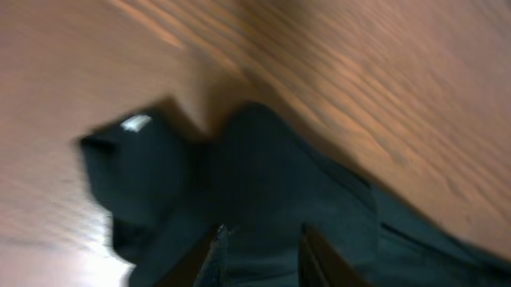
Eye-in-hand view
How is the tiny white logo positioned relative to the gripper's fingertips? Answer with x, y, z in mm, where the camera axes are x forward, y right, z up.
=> (110, -97, 50)
